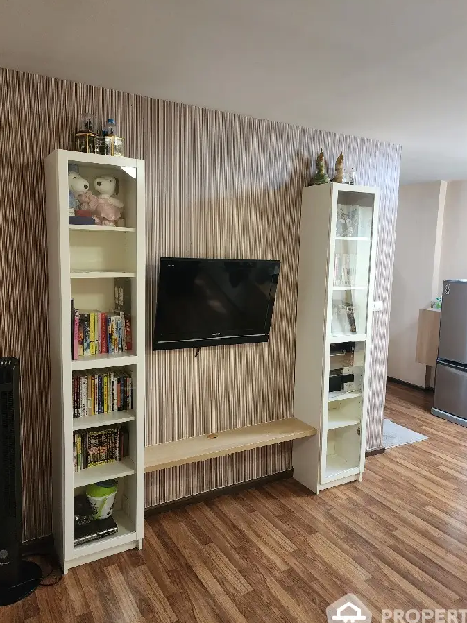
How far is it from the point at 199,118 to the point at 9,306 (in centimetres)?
162

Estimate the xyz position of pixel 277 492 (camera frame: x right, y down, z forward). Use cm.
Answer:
(32, 132, 344)

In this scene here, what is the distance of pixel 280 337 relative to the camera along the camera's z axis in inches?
137

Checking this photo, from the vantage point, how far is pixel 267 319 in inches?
130

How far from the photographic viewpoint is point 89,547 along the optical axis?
8.45ft

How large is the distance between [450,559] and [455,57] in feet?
8.76

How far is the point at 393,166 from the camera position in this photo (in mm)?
3938

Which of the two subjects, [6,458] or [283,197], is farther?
[283,197]

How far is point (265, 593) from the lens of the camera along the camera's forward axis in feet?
7.97

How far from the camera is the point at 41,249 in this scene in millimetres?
2573

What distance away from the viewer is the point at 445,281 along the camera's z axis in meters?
5.02

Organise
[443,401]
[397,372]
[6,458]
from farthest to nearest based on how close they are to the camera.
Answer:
[397,372] → [443,401] → [6,458]

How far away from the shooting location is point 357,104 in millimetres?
2822

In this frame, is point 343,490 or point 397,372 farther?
point 397,372

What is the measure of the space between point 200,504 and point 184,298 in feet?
4.77

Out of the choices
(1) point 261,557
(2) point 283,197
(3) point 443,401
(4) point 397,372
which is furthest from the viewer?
(4) point 397,372

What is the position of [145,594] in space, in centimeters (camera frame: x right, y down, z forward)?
(-45, 143, 240)

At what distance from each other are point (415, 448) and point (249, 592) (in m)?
2.44

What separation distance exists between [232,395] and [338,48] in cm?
222

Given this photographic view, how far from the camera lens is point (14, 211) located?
2485mm

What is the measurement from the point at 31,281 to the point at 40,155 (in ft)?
2.21

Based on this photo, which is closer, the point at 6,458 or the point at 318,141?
the point at 6,458

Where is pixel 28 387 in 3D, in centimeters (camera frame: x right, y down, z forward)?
(-113, 42, 262)
